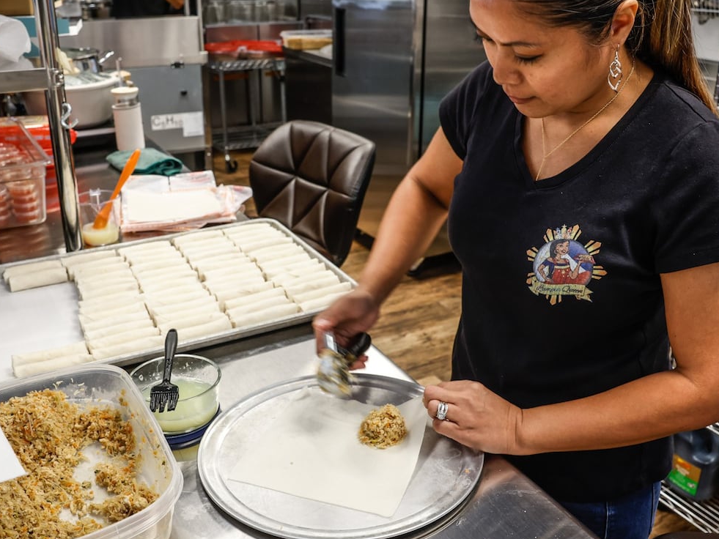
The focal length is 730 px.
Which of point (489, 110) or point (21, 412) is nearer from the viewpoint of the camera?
point (21, 412)

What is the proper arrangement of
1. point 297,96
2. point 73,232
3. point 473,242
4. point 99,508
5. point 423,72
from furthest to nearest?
point 297,96, point 423,72, point 73,232, point 473,242, point 99,508

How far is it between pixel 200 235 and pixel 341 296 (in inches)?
21.8

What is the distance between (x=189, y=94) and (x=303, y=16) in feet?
6.10

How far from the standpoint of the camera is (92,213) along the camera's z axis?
186cm

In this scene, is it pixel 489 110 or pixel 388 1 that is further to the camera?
pixel 388 1

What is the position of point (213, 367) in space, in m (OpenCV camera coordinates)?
(-0.22, 0.15, 1.13)

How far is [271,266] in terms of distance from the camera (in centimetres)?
154

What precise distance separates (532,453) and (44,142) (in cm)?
181

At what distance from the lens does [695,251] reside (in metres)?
0.91

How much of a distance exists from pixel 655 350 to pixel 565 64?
0.47m

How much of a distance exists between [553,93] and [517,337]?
0.38 m

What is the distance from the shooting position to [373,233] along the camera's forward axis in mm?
4149

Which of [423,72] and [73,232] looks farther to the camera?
[423,72]

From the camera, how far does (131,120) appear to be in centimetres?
235

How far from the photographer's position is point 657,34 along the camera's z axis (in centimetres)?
100

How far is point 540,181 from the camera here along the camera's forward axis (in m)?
1.06

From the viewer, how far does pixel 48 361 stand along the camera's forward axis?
4.01ft

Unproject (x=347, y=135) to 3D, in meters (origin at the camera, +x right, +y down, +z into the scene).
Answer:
(-0.04, -0.43, 2.33)

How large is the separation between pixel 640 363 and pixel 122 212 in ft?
4.24

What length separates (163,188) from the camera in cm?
198

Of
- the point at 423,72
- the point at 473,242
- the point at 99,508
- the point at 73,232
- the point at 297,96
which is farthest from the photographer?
the point at 297,96

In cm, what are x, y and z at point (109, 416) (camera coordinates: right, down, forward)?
(-35, 20, 103)
